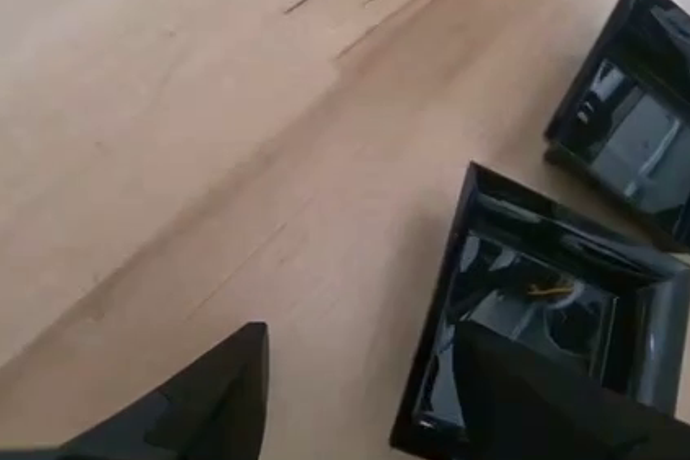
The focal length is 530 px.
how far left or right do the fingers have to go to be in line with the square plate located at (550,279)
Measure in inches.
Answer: 1.6 in to the right.
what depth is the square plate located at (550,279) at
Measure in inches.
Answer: 4.4 in.
